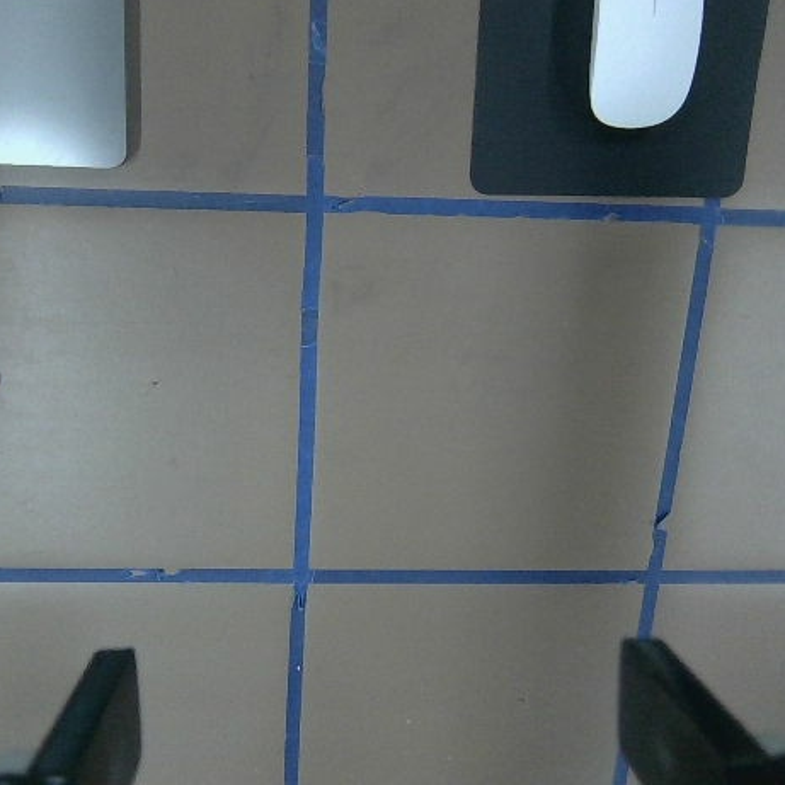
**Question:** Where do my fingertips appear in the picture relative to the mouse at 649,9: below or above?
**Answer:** below

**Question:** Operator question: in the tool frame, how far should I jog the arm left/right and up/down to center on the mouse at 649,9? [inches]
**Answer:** 7 to the right and 9 up

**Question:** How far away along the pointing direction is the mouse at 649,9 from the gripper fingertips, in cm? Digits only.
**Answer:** 28

